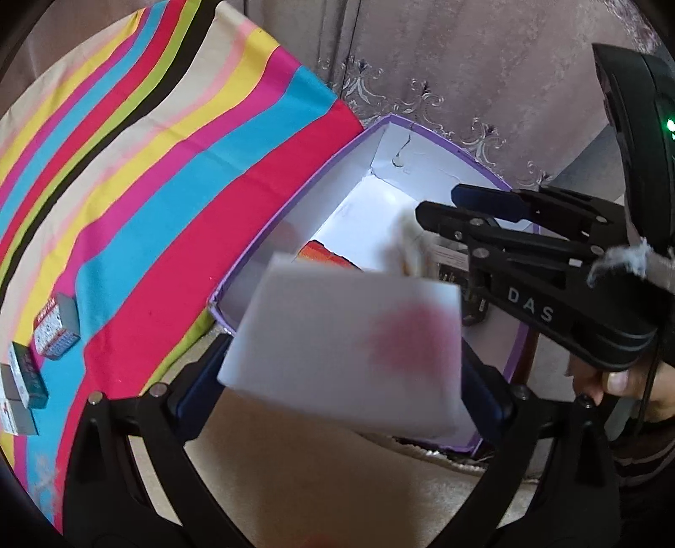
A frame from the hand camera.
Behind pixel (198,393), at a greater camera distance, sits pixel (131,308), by 3.3 inches.
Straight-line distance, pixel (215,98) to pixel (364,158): 8.8 inches.
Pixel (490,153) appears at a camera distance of 29.8 inches.
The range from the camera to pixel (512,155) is 28.3 inches.
